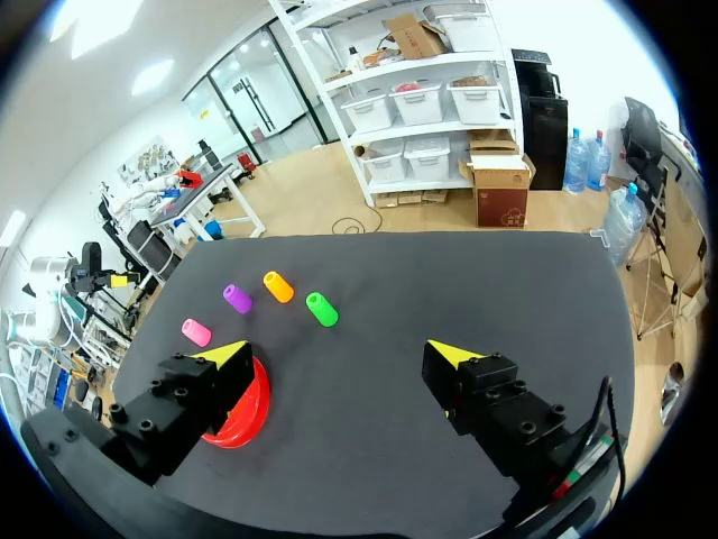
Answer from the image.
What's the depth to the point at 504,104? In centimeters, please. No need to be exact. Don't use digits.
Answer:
ninety-two centimetres
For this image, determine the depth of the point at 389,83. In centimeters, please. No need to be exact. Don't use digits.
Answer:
one hundred forty-two centimetres
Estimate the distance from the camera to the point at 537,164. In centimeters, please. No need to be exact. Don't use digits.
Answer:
one hundred seventeen centimetres
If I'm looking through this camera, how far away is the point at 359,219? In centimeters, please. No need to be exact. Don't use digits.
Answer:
one hundred eighty-one centimetres
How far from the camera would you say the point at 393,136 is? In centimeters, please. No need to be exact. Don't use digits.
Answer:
one hundred thirty-nine centimetres
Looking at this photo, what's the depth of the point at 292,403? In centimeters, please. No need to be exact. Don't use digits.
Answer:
twenty-eight centimetres
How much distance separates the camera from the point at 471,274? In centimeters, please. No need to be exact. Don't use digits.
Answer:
thirty-one centimetres
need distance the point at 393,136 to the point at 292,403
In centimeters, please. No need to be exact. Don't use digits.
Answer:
one hundred fifty-six centimetres
